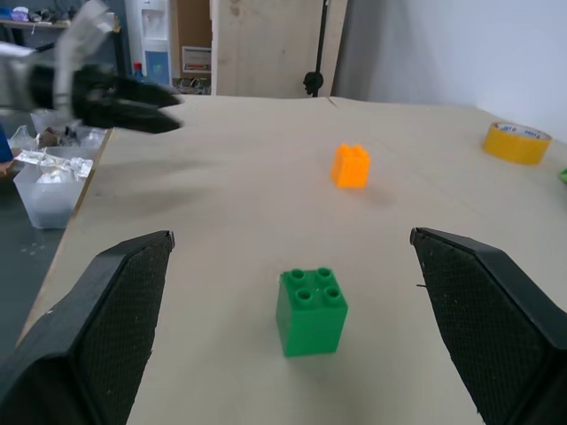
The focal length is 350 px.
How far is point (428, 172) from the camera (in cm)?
45.6
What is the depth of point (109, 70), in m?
0.334
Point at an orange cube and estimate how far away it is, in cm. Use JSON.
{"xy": [351, 166], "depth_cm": 37.5}
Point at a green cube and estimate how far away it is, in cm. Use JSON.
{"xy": [312, 309], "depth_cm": 18.2}
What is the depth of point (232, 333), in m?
0.208
